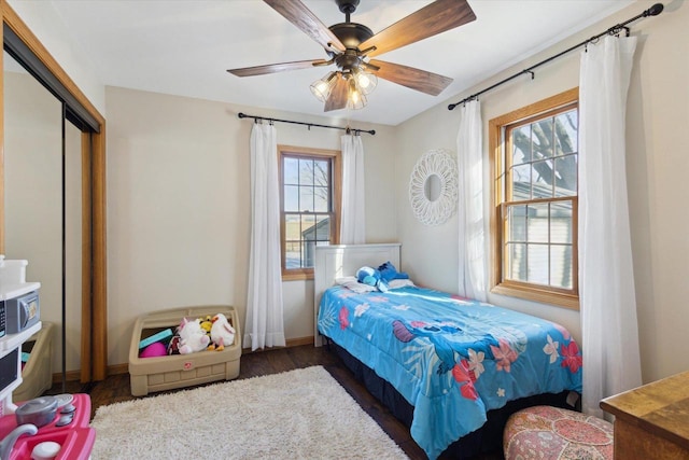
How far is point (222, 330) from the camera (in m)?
2.965
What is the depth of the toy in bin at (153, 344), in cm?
284.2
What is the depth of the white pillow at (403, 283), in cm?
364.7
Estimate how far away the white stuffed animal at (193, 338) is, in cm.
285.2
